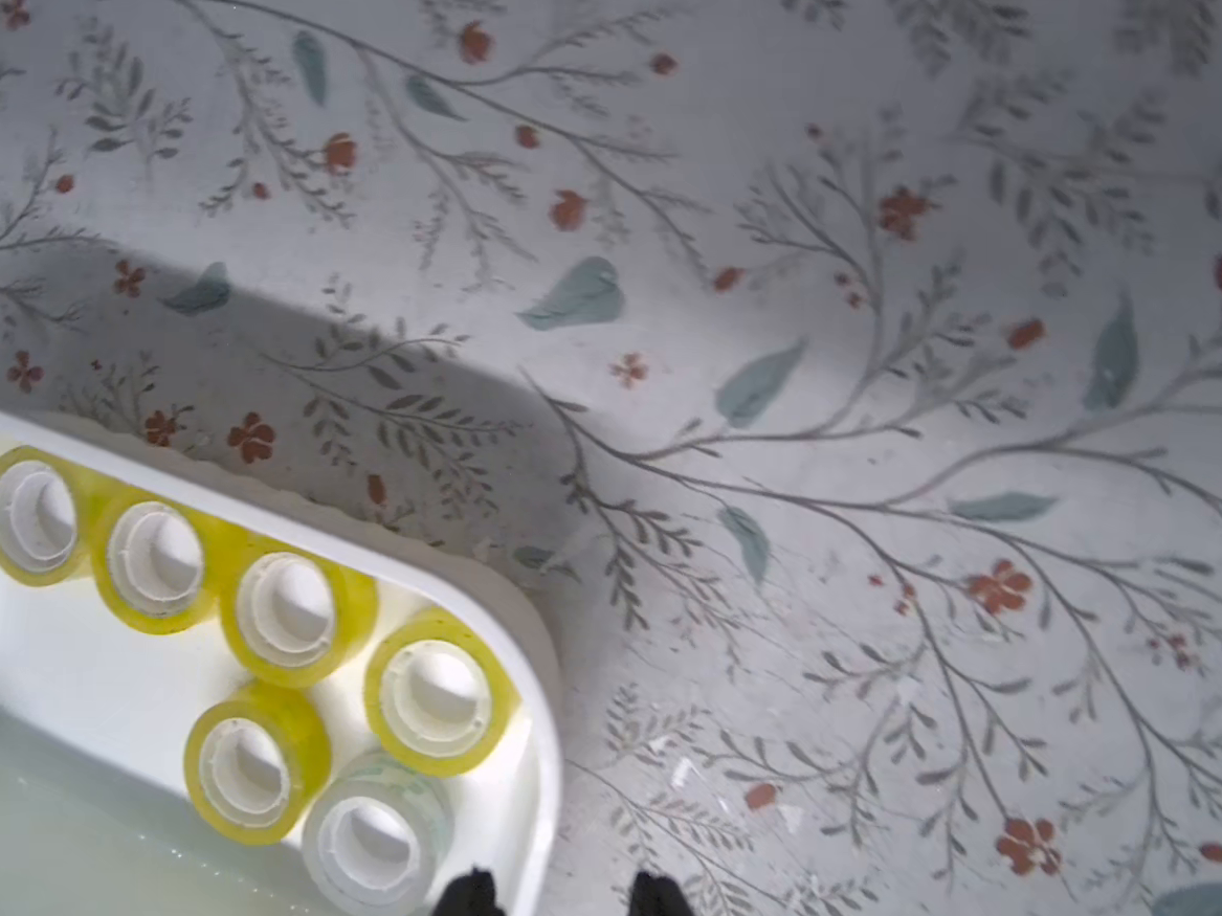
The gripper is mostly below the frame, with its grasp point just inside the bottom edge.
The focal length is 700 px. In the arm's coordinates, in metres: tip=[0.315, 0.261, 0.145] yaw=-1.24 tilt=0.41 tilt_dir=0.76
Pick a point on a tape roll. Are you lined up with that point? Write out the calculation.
Tape roll: pixel (379, 823)
Spot straight below the gripper: (650, 638)
Gap right in the image ≈ -0.095 m
Gap up in the image ≈ -0.068 m
Image right, in the arm's axes = (cos(yaw), sin(yaw)) = (cos(-1.24), sin(-1.24)) = (0.325, -0.946)
Image up, in the arm's axes = (-sin(yaw), cos(yaw)) = (0.946, 0.325)
Move = gap right × image right + gap up × image up = -0.095 × (0.325, -0.946) + (-0.068) × (0.946, 0.325) = (-0.095, 0.068) m
Goal = tip + move = (0.315, 0.261) + (-0.095, 0.068) = (0.220, 0.329) m
Length of the move = √((-0.095)² + 0.068²) = 0.117 m
Lined up (within 0.02 m)? 0.117 ≥ 0.02, so no
